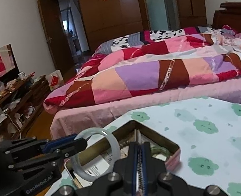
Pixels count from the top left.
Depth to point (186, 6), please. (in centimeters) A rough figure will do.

259 centimeters

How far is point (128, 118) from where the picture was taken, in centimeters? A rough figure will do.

45 centimeters

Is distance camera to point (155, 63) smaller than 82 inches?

yes

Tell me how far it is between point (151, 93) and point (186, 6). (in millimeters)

2833 millimeters

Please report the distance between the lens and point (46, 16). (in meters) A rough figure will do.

2.93 meters

